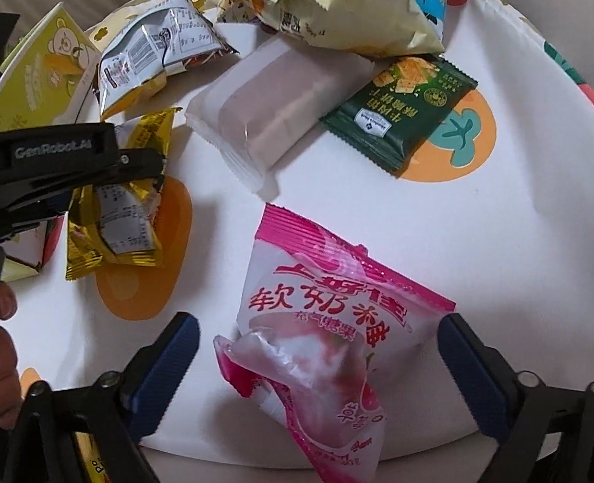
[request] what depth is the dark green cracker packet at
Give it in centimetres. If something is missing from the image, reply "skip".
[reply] 13.7
